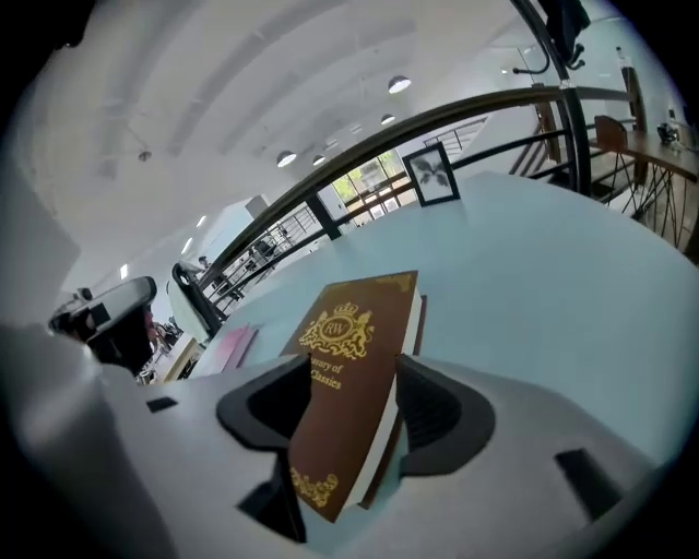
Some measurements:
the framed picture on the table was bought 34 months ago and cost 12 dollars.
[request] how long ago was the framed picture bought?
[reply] it was bought 34 months ago.
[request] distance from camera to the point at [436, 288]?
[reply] Looks like 0.202 m.
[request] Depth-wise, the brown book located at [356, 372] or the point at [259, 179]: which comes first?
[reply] Closer: the brown book located at [356, 372]
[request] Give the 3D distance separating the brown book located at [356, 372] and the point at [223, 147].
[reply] Looks like 5.099 m.
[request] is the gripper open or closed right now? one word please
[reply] open
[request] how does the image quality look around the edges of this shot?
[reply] the edges are dark and warped, like a fisheye lens.
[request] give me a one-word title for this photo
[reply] classics
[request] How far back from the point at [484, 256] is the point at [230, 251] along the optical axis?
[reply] I'd say 0.653 m.
